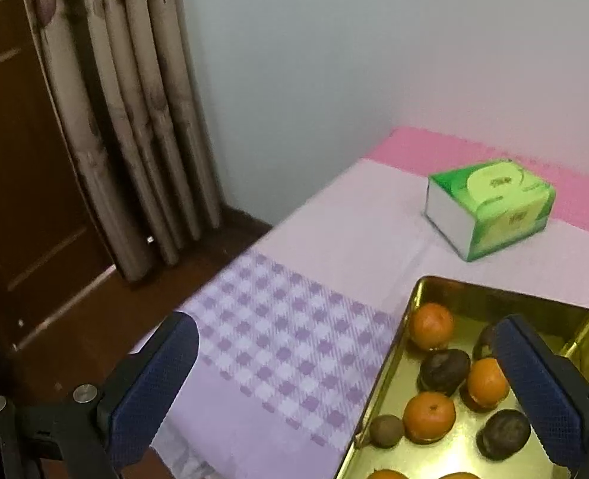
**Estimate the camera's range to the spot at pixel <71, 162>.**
about 86 centimetres

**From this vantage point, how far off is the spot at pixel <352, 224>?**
about 45 centimetres

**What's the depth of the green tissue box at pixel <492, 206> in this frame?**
about 34 centimetres

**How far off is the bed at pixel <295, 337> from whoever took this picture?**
about 34 centimetres

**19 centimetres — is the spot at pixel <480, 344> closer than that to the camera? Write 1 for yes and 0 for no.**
0

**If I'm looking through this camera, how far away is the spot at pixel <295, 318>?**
about 35 centimetres

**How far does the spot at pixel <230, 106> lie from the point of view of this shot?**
about 97 centimetres

